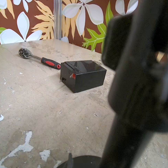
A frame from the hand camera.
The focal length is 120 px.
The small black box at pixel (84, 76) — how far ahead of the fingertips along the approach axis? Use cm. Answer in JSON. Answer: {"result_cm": 20.0}
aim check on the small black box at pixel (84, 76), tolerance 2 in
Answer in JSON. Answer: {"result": true}
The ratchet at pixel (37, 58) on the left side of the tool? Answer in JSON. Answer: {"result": true}
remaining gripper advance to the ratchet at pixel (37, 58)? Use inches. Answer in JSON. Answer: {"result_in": 12.6}
